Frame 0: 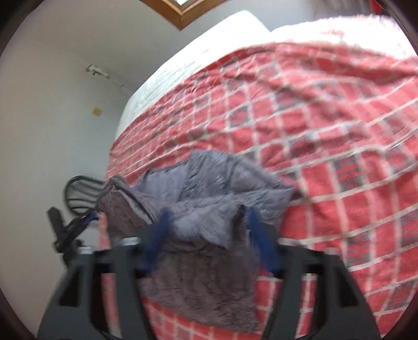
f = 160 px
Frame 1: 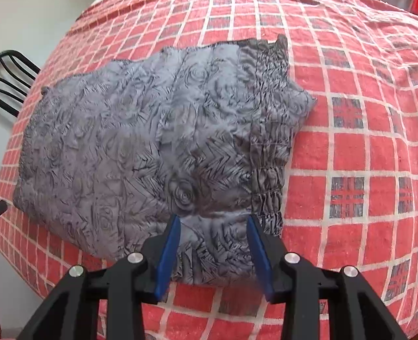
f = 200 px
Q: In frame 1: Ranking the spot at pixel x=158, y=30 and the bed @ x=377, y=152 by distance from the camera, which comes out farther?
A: spot at pixel x=158, y=30
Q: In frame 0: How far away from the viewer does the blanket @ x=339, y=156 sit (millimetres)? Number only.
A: 158
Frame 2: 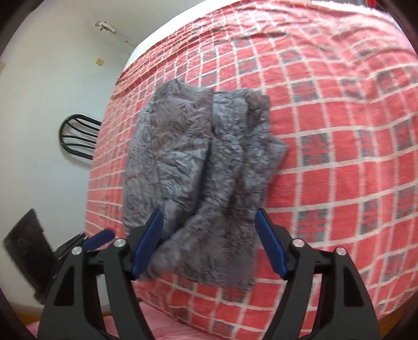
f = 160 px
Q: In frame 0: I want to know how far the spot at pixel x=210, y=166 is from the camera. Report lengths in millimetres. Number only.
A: 265
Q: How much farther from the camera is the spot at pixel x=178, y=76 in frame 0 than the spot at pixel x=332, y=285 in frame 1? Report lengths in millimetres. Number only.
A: 470
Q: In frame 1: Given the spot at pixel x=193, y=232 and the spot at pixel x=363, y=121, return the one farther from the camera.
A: spot at pixel x=363, y=121
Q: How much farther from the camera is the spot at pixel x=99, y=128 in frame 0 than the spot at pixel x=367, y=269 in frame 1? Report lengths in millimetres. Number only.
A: 1128
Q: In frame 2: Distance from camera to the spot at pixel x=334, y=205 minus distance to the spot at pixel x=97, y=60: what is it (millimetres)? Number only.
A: -890
